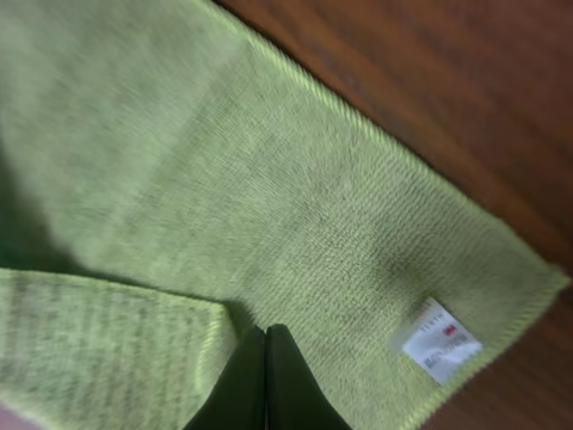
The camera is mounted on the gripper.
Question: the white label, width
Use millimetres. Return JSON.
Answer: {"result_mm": 22}

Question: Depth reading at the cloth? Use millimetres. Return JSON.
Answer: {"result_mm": 167}

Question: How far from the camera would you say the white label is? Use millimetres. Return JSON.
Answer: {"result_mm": 140}

